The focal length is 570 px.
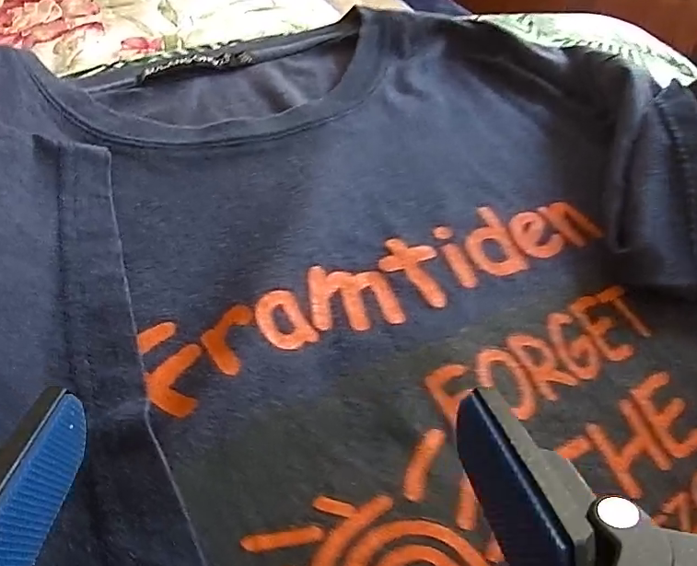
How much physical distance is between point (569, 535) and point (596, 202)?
193 mm

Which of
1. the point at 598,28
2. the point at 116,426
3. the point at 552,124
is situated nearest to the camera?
the point at 116,426

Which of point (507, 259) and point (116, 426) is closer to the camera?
point (116, 426)

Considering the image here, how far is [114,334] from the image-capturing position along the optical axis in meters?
0.159

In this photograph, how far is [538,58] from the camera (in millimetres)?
288

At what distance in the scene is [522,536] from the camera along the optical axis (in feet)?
0.269

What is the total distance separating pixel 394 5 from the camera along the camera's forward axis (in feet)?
3.361

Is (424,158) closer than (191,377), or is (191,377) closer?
(191,377)

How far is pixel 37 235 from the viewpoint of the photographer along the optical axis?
0.160 m

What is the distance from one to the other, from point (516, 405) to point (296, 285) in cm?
7.8

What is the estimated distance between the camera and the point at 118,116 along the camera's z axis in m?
0.230

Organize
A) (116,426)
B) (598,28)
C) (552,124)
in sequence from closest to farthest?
1. (116,426)
2. (552,124)
3. (598,28)

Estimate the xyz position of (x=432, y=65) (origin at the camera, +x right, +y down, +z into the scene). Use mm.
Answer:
(47, -115, 288)

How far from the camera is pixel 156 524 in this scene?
12.1cm

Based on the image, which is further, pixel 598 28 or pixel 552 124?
pixel 598 28

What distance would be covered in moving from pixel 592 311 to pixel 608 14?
1.368 m

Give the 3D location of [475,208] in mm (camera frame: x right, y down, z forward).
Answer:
(50, -29, 220)

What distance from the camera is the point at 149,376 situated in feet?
0.501

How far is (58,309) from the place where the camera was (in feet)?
0.504

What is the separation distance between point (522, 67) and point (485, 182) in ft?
0.340

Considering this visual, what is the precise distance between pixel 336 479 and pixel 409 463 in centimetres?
2.0

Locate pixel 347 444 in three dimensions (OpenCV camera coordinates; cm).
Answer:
(0.0, 4.3, 14.9)

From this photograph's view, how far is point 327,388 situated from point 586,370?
87mm
